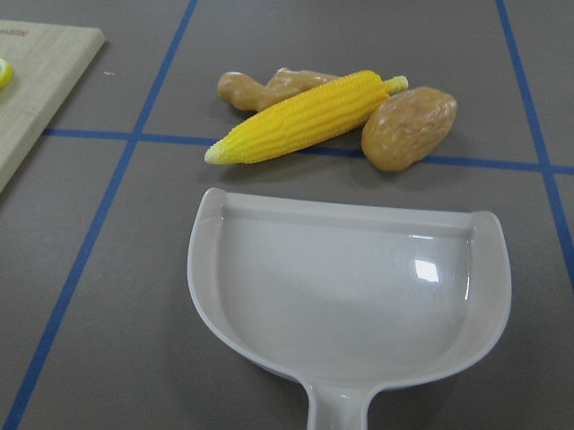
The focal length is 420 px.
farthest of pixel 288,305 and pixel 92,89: pixel 92,89
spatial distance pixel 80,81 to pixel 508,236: 46.4 cm
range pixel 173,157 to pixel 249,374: 21.7 cm
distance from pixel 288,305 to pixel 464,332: 13.0 cm
